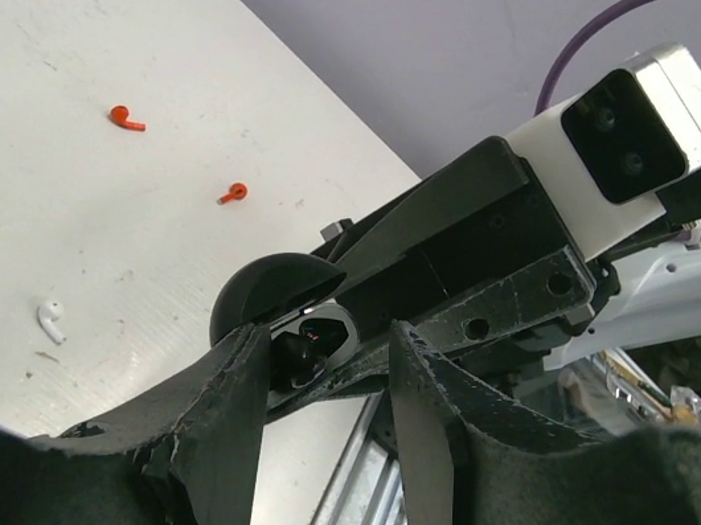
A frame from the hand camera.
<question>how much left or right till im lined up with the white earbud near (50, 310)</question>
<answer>Laterally, the white earbud near (50, 310) lies away from the gripper tips by 19.4 cm left.</answer>
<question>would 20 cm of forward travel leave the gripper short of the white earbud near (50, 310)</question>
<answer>no</answer>
